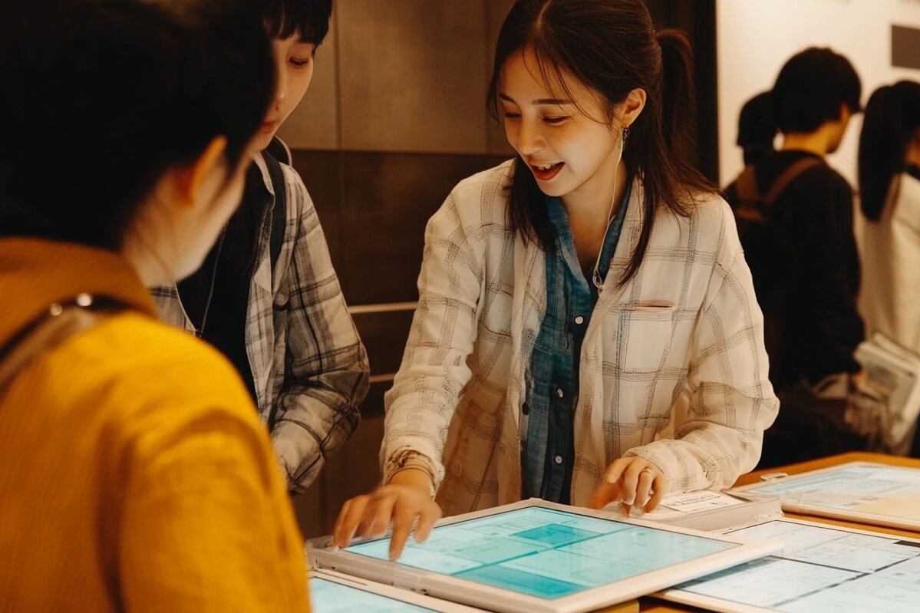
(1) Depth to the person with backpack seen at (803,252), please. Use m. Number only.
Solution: 3.16
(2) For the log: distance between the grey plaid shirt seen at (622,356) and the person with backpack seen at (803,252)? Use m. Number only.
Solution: 1.06
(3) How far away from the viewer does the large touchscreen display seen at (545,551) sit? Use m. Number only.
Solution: 1.86
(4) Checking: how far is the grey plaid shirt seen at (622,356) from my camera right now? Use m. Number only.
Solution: 2.18
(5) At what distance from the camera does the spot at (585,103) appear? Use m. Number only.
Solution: 2.10
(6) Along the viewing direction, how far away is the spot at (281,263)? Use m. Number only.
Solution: 2.05
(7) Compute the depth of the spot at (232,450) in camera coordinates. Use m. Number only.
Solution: 1.37
